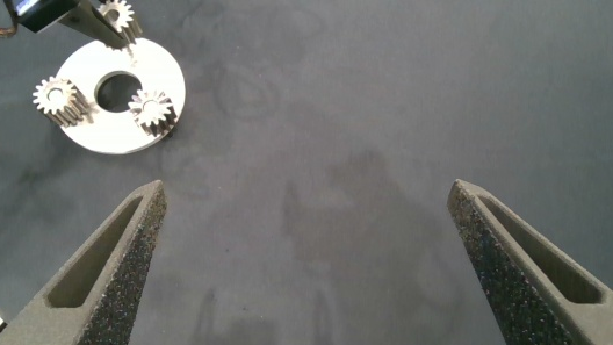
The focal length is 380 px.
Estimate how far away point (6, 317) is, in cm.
34.7
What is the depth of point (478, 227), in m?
0.107
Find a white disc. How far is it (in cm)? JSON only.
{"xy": [108, 134], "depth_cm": 38.4}
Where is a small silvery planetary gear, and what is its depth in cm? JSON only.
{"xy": [62, 103], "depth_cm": 36.4}
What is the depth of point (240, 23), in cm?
43.3
